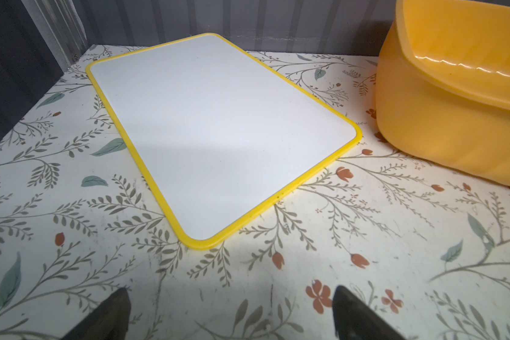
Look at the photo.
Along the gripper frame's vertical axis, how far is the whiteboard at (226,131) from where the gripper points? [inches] You'd move 1.4 in up.
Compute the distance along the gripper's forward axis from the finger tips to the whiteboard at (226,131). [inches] It's 5.9 in.
